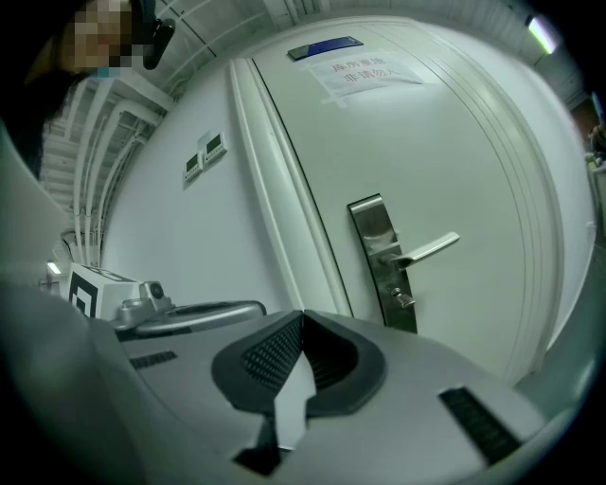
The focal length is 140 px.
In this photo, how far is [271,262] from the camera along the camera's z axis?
31.7 cm

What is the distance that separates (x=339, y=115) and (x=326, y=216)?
0.258m

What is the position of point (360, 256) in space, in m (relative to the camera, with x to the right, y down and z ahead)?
(0.110, 0.030, 0.270)

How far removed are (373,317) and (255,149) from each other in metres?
0.470

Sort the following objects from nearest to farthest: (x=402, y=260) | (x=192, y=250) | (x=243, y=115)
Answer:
(x=402, y=260) → (x=243, y=115) → (x=192, y=250)

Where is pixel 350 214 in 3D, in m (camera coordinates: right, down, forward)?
(0.093, -0.052, 0.274)

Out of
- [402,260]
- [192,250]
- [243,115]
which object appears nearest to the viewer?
[402,260]

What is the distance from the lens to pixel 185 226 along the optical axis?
0.400 meters

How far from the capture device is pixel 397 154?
0.247 meters

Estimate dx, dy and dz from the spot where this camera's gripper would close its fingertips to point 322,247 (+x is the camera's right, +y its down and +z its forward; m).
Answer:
(0.044, -0.039, 0.182)

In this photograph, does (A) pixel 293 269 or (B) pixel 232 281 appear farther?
(B) pixel 232 281

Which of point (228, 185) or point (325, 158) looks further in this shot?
point (228, 185)

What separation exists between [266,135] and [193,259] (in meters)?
0.421

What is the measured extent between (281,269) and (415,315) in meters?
0.298

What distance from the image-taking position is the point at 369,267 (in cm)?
26.4

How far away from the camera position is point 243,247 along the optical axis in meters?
0.336

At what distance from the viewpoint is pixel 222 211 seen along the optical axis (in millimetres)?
355

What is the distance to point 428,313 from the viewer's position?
9.06 inches

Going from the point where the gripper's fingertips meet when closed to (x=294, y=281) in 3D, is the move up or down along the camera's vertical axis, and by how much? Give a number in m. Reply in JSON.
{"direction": "down", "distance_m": 0.029}

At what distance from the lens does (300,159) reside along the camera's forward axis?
0.299 meters

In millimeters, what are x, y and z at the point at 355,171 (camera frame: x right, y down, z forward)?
(107, -143, 271)

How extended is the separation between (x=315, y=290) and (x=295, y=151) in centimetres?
31.4

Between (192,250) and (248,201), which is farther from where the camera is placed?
(192,250)

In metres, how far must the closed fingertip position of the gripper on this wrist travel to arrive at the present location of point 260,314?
0.033

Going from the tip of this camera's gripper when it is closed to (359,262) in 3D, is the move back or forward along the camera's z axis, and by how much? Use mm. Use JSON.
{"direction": "forward", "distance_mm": 164}

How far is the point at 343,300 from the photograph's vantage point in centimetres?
27.9
